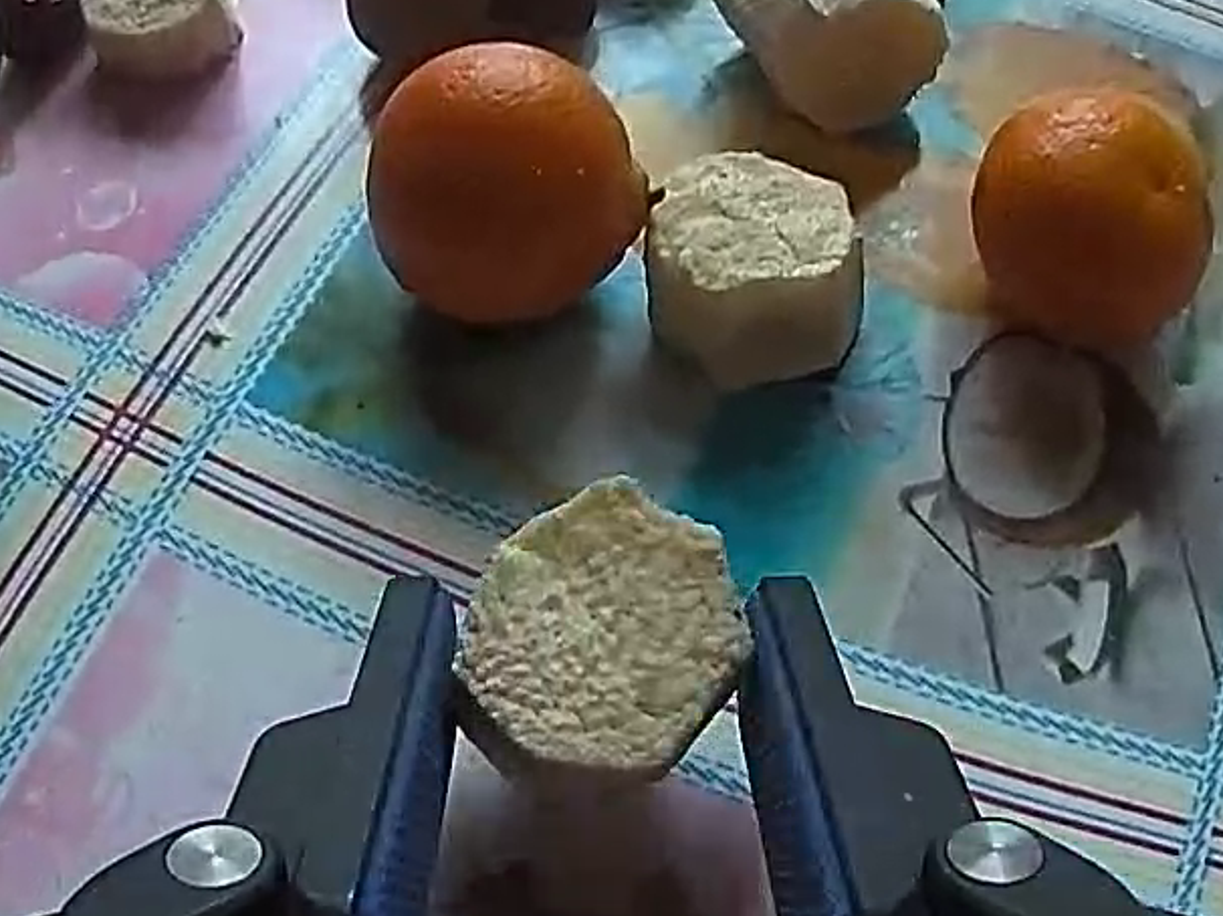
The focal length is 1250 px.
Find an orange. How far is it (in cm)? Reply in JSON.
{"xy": [503, 188], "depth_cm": 14.2}
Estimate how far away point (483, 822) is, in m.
0.126
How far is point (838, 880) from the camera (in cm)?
7.5
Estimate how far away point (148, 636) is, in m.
0.138
